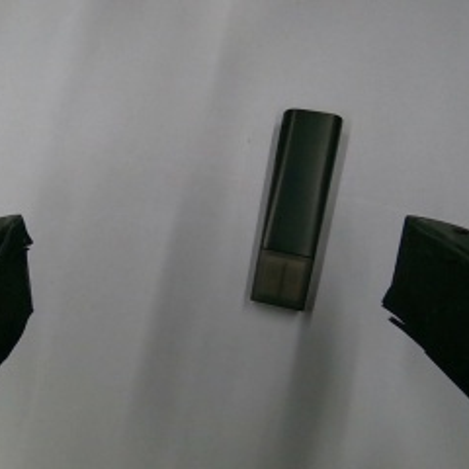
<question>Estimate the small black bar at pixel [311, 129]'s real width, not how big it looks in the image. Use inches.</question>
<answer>0.6 inches</answer>
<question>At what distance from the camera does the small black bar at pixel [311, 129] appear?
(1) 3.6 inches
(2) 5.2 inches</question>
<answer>(2) 5.2 inches</answer>
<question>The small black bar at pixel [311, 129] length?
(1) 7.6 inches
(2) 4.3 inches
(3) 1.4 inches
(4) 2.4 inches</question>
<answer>(4) 2.4 inches</answer>
